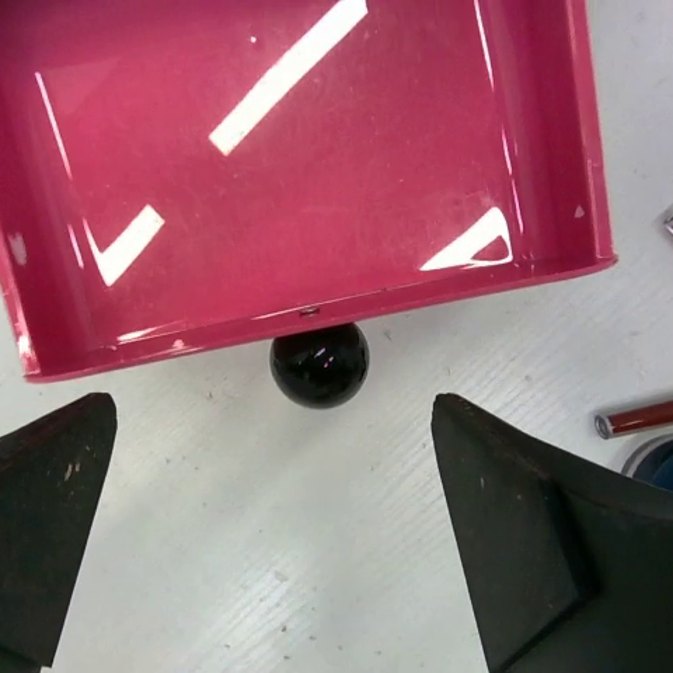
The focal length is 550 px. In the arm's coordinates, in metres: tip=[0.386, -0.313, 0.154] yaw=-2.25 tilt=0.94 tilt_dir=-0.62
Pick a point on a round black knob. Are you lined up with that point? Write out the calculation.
Round black knob: pixel (318, 365)
Going straight down, the gripper lands at: (305, 388)
Offset right in the picture ≈ 0.012 m
Offset up in the picture ≈ 0.011 m
Picture right, in the arm's axes = (cos(yaw), sin(yaw)) = (cos(-2.25), sin(-2.25)) = (-0.628, -0.778)
Picture up, in the arm's axes = (-sin(yaw), cos(yaw)) = (0.778, -0.628)
Move = offset right * picture right + offset up * picture up = 0.012 * (-0.628, -0.778) + 0.011 * (0.778, -0.628) = (0.001, -0.016) m
Target = tip + move = (0.386, -0.313) + (0.001, -0.016) = (0.387, -0.329) m
Distance to move = sqrt(0.001^2 + (-0.016)^2) = 0.016 m
Lined up (within 0.02 m)? 0.016 < 0.02, so yes
